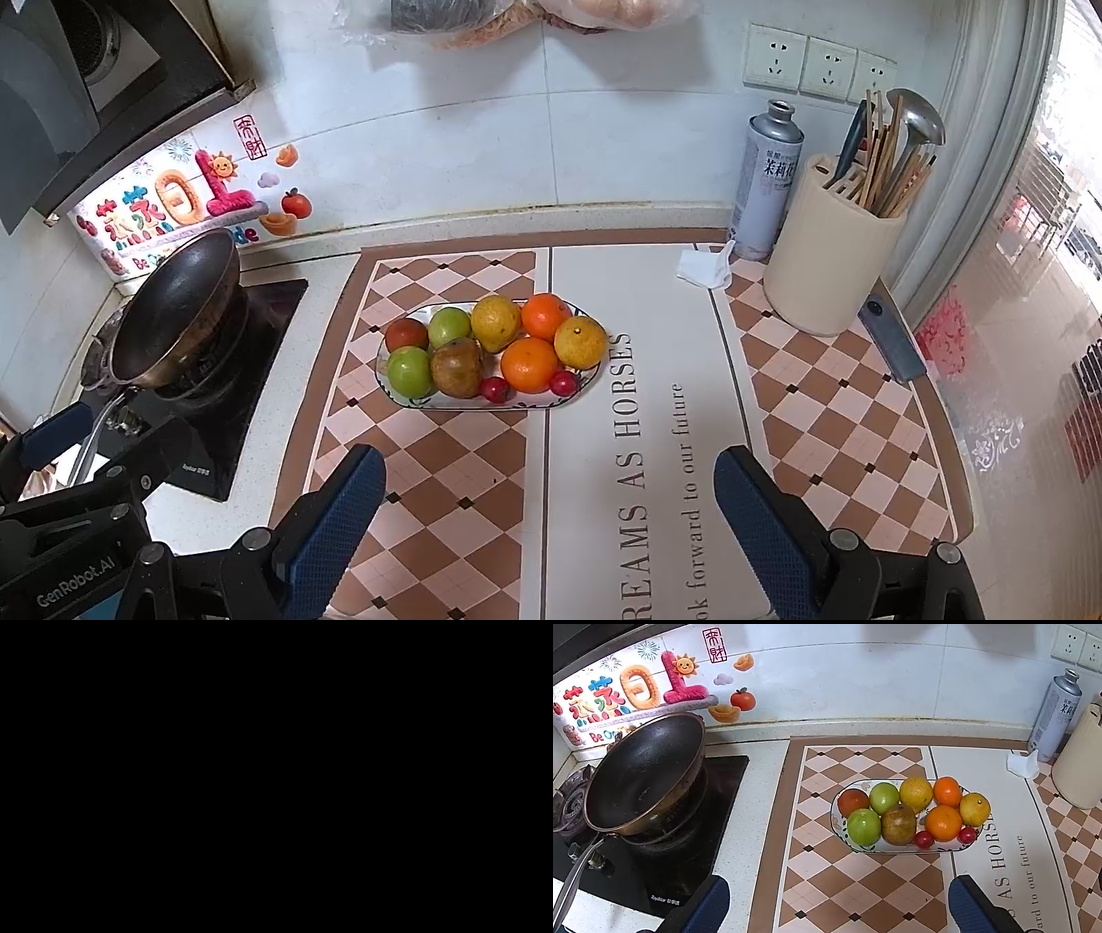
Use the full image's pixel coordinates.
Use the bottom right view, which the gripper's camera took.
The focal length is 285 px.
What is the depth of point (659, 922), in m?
0.397
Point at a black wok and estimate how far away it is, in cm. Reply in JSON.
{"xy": [645, 777], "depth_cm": 53.5}
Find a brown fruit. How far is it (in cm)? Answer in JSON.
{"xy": [899, 824], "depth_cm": 42.9}
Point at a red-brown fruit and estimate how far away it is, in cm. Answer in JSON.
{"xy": [853, 802], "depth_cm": 47.0}
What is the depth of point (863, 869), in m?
0.453
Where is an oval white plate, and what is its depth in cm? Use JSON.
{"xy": [952, 846], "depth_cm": 44.2}
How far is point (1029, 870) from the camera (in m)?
0.417
